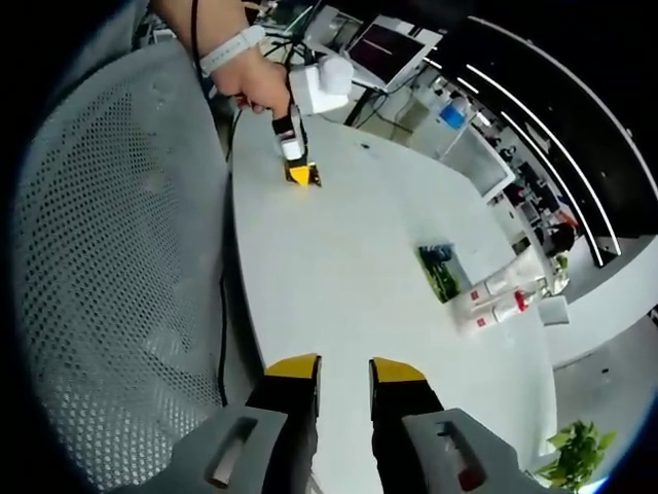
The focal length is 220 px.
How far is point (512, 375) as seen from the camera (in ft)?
1.249

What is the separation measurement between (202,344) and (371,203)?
34.9cm

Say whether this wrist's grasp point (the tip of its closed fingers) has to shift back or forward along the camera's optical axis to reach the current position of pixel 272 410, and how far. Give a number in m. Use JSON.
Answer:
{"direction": "back", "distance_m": 0.066}

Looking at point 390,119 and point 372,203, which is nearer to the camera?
point 372,203

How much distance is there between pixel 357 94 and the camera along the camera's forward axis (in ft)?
5.321

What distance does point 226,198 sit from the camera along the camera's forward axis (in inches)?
10.47

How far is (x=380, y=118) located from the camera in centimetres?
306.8

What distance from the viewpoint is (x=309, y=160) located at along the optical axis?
37.6 cm

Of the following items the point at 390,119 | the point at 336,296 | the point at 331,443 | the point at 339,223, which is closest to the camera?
the point at 331,443

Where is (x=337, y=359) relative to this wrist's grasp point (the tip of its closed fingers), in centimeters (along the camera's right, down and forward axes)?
(-1.6, 5.7, 9.4)

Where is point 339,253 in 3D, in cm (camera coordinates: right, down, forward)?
(-0.3, -0.6, 29.7)

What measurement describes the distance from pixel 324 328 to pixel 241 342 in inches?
3.65

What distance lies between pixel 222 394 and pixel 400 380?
0.151m

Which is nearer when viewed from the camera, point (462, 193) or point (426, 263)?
point (426, 263)

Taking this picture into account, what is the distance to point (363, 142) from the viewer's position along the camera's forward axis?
528 mm

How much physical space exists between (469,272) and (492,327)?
6.04 inches

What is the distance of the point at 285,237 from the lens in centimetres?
26.8

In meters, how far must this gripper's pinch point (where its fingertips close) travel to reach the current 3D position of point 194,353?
0.127

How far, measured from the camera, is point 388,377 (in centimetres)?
8.9

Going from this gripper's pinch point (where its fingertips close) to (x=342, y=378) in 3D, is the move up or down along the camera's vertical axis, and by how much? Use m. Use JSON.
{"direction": "down", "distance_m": 0.076}

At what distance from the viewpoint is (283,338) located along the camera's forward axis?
20.6 cm

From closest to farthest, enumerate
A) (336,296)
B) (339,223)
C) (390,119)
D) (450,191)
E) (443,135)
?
(336,296), (339,223), (450,191), (443,135), (390,119)

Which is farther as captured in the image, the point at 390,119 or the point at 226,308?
the point at 390,119

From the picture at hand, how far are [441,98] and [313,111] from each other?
3.392 metres

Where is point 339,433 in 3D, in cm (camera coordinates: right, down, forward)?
(-0.3, 18.7, 17.6)

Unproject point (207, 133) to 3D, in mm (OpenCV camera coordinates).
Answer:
(-158, -146, 187)

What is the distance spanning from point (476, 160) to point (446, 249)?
0.951m
